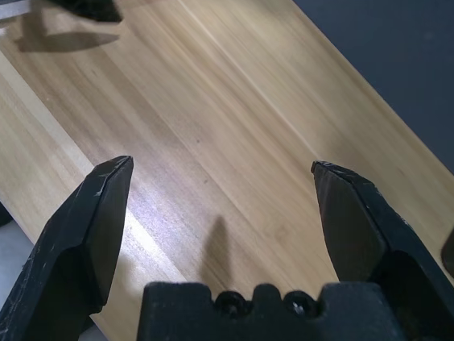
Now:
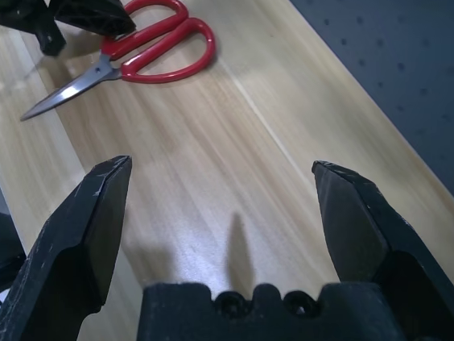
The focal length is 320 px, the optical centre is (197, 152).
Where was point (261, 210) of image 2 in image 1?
[152, 36]
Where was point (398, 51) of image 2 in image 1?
out of view
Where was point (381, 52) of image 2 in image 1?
out of view
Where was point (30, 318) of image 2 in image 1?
on the gripper
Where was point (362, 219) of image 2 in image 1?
on the gripper
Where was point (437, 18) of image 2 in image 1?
out of view
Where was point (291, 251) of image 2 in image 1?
[182, 65]
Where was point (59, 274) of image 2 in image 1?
on the gripper
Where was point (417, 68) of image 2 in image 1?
out of view
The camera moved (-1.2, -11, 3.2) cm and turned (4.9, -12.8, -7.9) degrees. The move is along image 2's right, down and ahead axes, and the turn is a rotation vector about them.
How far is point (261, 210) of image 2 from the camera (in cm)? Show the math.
In image 1: (152, 36)
Lens distortion: small
Corrected for the turn = (152, 36) rotated by (-4.9, 12.8, 7.9) degrees = (238, 66)
Disparity in y = 66 − 210 = -144 px
Pixels from centre = 66 − 152 = -86 px
Depth = (focal length × move down − pixels from centre × move ahead) ÷ disparity = (320 × (-11) − (-86) × 3.2) ÷ (-144) = (-3520 − (-275.2)) ÷ (-144) = -3244.8 ÷ (-144) = 22.5 cm
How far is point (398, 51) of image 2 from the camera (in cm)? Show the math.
In image 1: out of view, so can't triangulate
Depth by eye ≈ 22.8 cm
